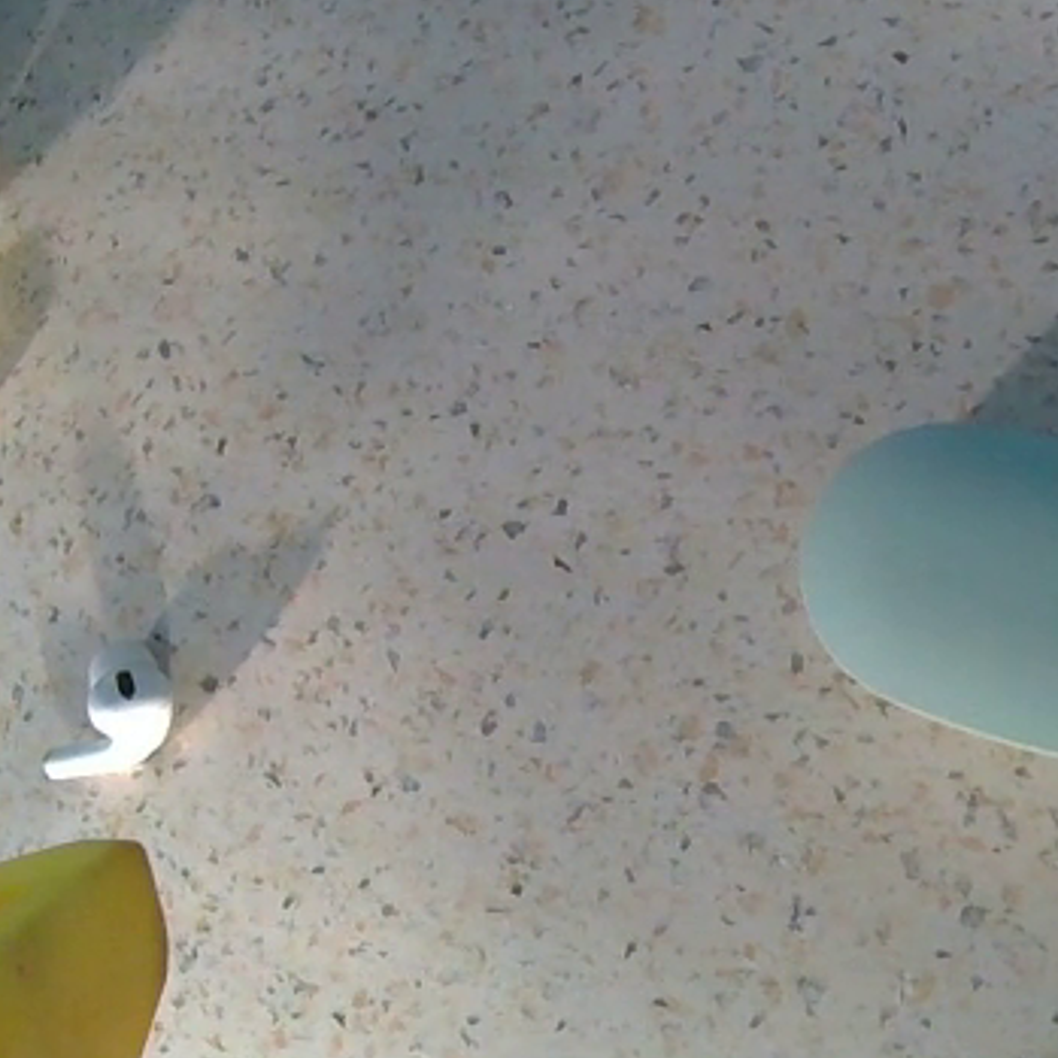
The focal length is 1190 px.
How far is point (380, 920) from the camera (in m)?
0.205
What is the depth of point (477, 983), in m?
0.196
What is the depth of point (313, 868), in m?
0.212
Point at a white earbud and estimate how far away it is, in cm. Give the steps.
Pixel: (131, 698)
Endpoints: (94, 774), (150, 653)
Apparent size = sqrt((150 - 94)^2 + (774 - 653)^2) = 133 px
Real size: about 2.6 cm
Distance = focal length * real size / apparent size = 1190 * 2.6 / 133 = 23.3 cm
